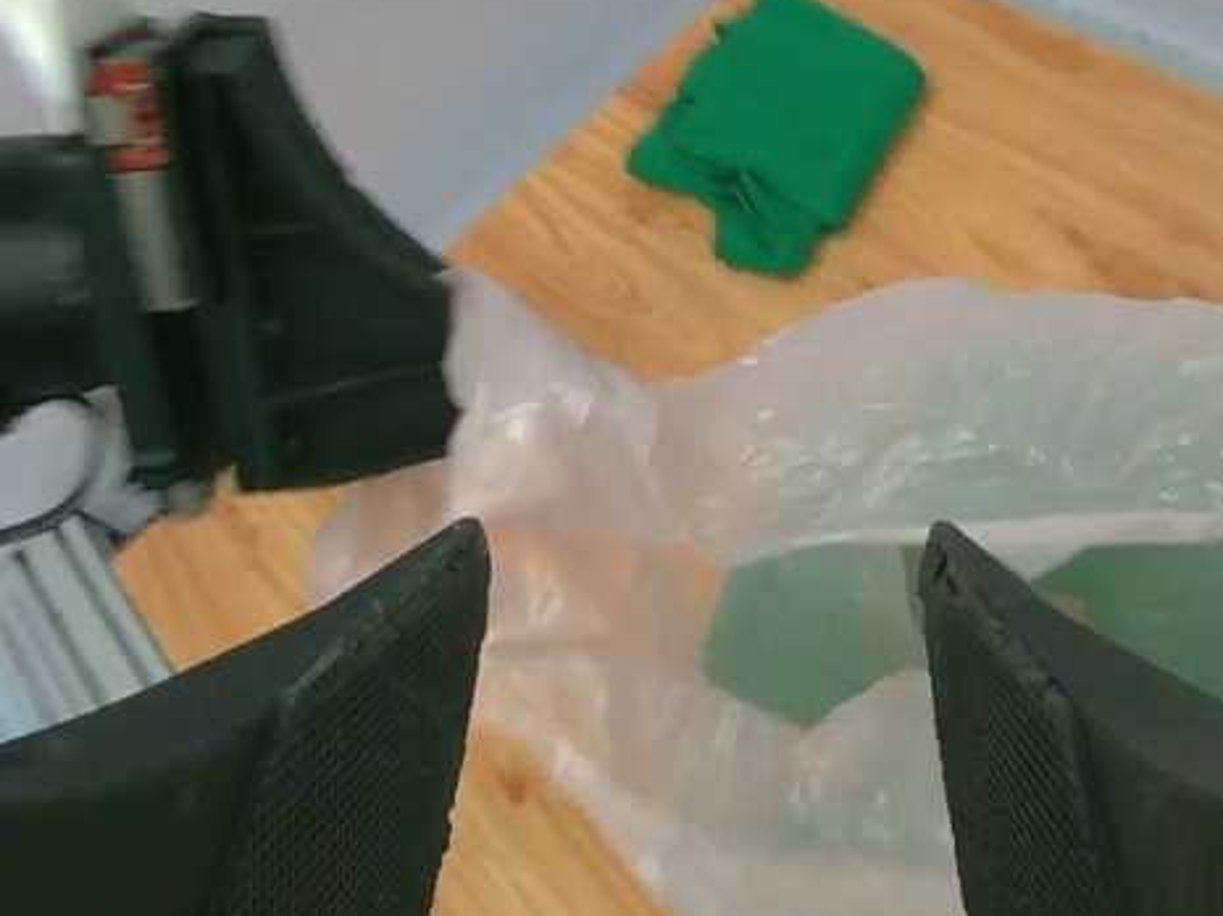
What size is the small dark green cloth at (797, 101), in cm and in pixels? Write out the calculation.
Actual size ≈ 16.3 cm
Edges: (715, 220), (854, 21)
Size in the image = √((854 − 715)² + (220 − 21)²) = 243 px
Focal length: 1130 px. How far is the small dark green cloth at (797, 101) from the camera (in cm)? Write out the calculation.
Depth = focal length × actual size ÷ size in the image = 1130 × 16.3 ÷ 243 = 75.8 cm
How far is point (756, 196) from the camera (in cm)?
73.0
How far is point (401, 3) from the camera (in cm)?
76.8
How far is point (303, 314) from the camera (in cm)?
24.9
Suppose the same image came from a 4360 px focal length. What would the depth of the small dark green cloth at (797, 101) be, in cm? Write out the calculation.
Depth = focal length × actual size ÷ size in the image = 4360 × 16.3 ÷ 243 = 292.5 cm
